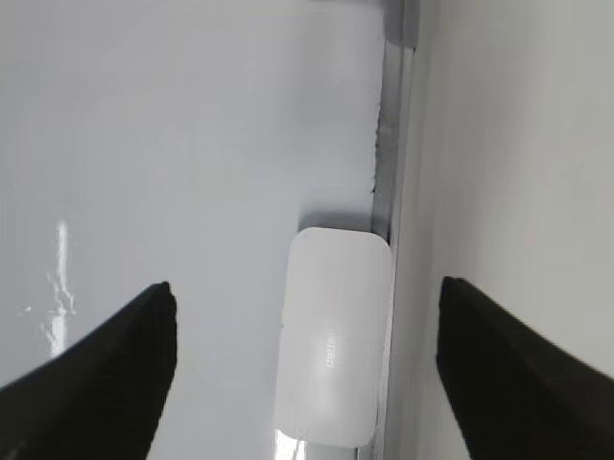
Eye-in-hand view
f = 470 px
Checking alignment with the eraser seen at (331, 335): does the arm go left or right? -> The eraser seen at (331, 335)? right.
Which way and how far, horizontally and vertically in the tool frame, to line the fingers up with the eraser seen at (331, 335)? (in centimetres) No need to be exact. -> It's 2 cm right and 13 cm down in the gripper's frame.
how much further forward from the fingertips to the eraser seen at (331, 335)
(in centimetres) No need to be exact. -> Roughly 14 cm.
